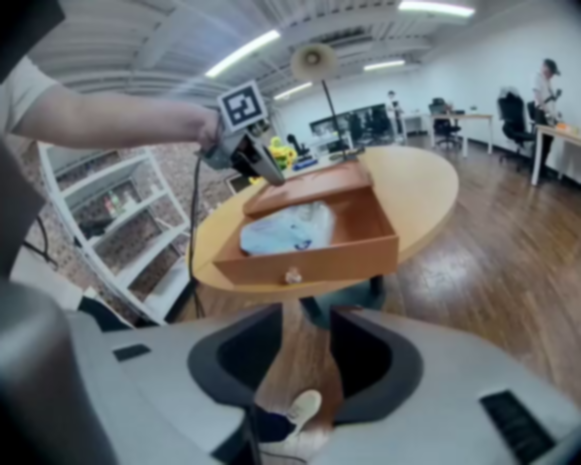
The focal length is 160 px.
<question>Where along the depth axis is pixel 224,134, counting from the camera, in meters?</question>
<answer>about 0.233 m</answer>
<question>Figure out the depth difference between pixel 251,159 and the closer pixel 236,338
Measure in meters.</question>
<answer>about 0.205 m</answer>
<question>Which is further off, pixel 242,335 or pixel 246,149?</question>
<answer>pixel 246,149</answer>
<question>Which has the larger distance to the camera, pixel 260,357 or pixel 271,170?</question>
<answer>pixel 271,170</answer>
